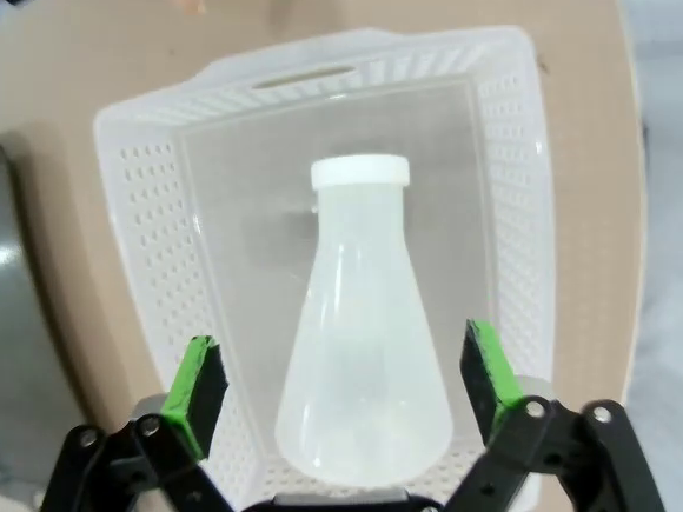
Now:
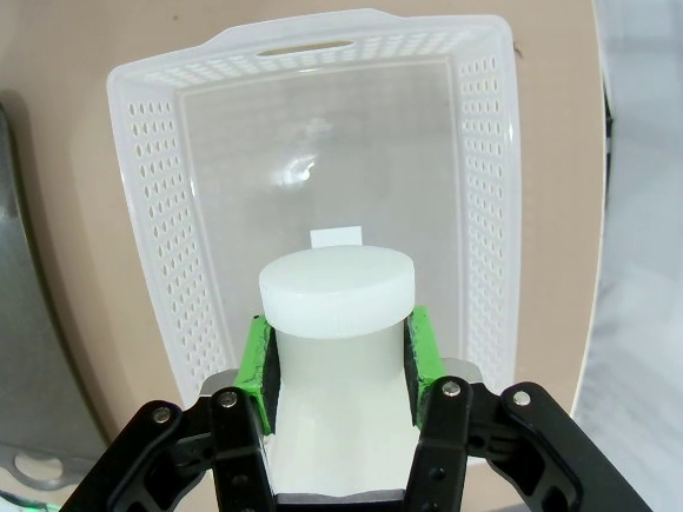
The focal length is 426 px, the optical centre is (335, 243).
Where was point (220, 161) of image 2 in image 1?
[226, 202]
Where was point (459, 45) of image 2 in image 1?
[476, 62]
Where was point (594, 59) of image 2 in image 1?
[625, 68]
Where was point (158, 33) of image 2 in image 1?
[155, 68]
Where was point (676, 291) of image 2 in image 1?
out of view
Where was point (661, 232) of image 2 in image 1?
out of view
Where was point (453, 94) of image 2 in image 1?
[475, 117]
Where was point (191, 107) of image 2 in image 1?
[193, 146]
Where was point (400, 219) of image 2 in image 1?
[423, 258]
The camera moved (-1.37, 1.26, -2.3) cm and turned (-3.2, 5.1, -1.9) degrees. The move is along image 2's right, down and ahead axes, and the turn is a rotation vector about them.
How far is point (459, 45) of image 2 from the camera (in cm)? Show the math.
Same point in image 1: (476, 62)
Lens distortion: too large to triangulate
Estimated depth ≈ 22.5 cm
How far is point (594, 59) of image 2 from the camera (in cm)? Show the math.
Same point in image 1: (625, 68)
Lens distortion: too large to triangulate
Estimated depth ≈ 25.7 cm
